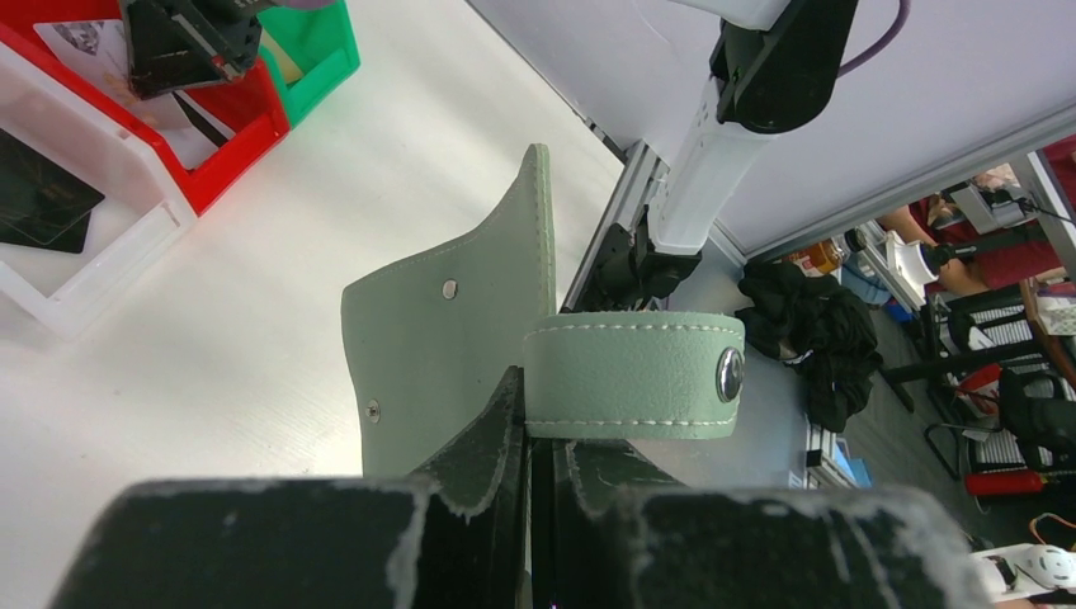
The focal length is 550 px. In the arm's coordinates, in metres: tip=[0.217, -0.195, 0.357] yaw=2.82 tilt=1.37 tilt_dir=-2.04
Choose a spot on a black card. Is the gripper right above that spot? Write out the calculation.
Black card: pixel (46, 199)
Spot straight below the gripper: (271, 495)
Error right in the picture ~ -0.184 m
Error up in the picture ~ 0.186 m
Picture right, in the arm's axes = (cos(yaw), sin(yaw)) = (cos(2.82), sin(2.82)) = (-0.949, 0.316)
Picture up, in the arm's axes = (-sin(yaw), cos(yaw)) = (-0.316, -0.949)
Move = error right * picture right + error up * picture up = -0.184 * (-0.949, 0.316) + 0.186 * (-0.316, -0.949) = (0.116, -0.235) m
Target = tip + move = (0.217, -0.195) + (0.116, -0.235) = (0.333, -0.430) m
Distance to move = sqrt(0.116**2 + (-0.235)**2) = 0.262 m
Lined up (within 0.02 m)? 0.262 >= 0.02, so no
